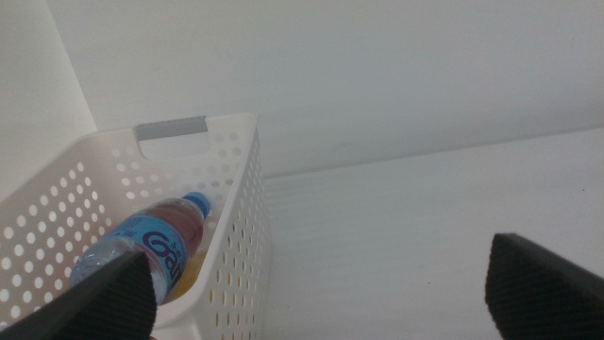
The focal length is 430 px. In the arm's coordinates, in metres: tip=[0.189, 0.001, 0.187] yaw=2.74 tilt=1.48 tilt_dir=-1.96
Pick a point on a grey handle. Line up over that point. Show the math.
Grey handle: at (172, 127)
Where the gripper would land: below the image
Error right in the image ≈ -0.142 m
Error up in the image ≈ 0.309 m
Image right, in the arm's axes = (cos(yaw), sin(yaw)) = (cos(2.74), sin(2.74)) = (-0.920, 0.391)
Image up, in the arm's axes = (-sin(yaw), cos(yaw)) = (-0.391, -0.920)
Move = error right * image right + error up * image up = -0.142 * (-0.920, 0.391) + 0.309 * (-0.391, -0.920) = (0.010, -0.340) m
New position = tip + move = (0.189, 0.001) + (0.010, -0.340) = (0.199, -0.339) m
Length of the move = sqrt(0.010^2 + (-0.340)^2) = 0.340 m
Lined up already (within 0.02 m)? 0.340 >= 0.02, so no
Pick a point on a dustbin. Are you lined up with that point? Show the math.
Dustbin: at (236, 189)
Where the gripper would land: below the image
Error right in the image ≈ -0.052 m
Error up in the image ≈ 0.144 m
Image right, in the arm's axes = (cos(yaw), sin(yaw)) = (cos(2.74), sin(2.74)) = (-0.920, 0.391)
Image up, in the arm's axes = (-sin(yaw), cos(yaw)) = (-0.391, -0.920)
Move = error right * image right + error up * image up = -0.052 * (-0.920, 0.391) + 0.144 * (-0.391, -0.920) = (-0.008, -0.153) m
New position = tip + move = (0.189, 0.001) + (-0.008, -0.153) = (0.181, -0.152) m
Length of the move = sqrt((-0.008)^2 + (-0.153)^2) = 0.153 m
Lined up (within 0.02 m)? 0.153 >= 0.02, so no
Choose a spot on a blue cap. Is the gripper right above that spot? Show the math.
Blue cap: at (198, 202)
Where the gripper would land: below the image
Error right in the image ≈ -0.127 m
Error up in the image ≈ 0.281 m
Image right, in the arm's axes = (cos(yaw), sin(yaw)) = (cos(2.74), sin(2.74)) = (-0.920, 0.391)
Image up, in the arm's axes = (-sin(yaw), cos(yaw)) = (-0.391, -0.920)
Move = error right * image right + error up * image up = -0.127 * (-0.920, 0.391) + 0.281 * (-0.391, -0.920) = (0.007, -0.308) m
New position = tip + move = (0.189, 0.001) + (0.007, -0.308) = (0.196, -0.307) m
Length of the move = sqrt(0.007^2 + (-0.308)^2) = 0.308 m
Lined up (within 0.02 m)? 0.308 >= 0.02, so no
